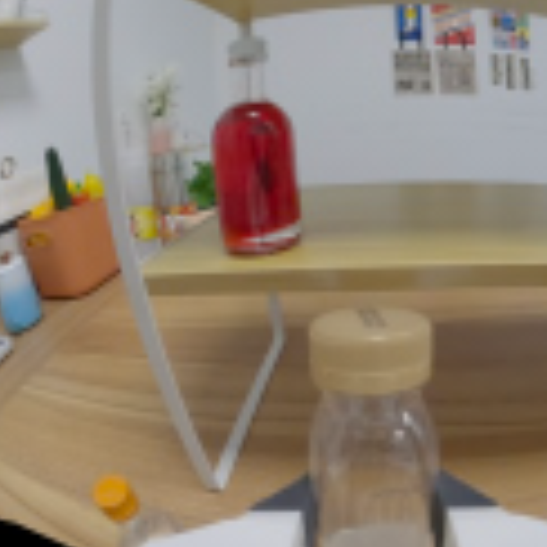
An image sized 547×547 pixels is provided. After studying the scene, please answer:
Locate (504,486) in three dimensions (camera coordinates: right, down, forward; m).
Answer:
(0.140, 0.139, 0.191)

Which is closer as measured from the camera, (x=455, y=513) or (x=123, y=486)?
(x=455, y=513)

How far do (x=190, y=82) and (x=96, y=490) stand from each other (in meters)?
1.86

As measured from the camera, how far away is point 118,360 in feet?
1.38

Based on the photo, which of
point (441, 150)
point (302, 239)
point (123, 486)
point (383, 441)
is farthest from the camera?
point (441, 150)

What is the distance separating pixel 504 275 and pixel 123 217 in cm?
16.3

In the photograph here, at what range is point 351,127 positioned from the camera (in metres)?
1.83

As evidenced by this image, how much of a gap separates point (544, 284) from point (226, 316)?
0.40 m

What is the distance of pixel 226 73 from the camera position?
6.214 feet

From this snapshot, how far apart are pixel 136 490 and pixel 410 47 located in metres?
1.99

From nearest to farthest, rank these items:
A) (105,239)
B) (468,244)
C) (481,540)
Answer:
(481,540)
(468,244)
(105,239)

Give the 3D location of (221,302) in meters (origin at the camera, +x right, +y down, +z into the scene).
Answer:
(-0.071, 0.039, 0.529)

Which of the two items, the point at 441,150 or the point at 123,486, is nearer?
the point at 123,486

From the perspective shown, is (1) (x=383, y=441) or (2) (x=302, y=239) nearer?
(1) (x=383, y=441)

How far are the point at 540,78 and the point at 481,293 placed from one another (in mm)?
1759

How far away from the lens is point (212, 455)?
0.27 metres

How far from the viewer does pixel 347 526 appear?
0.312 ft

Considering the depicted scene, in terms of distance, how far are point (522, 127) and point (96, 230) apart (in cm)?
190.3

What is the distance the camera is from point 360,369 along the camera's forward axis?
3.50 inches

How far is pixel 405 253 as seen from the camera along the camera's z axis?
15.6cm

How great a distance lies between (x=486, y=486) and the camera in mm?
196

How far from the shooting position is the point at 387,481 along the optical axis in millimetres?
90

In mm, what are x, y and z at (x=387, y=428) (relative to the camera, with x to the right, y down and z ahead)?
(27, 39, 90)
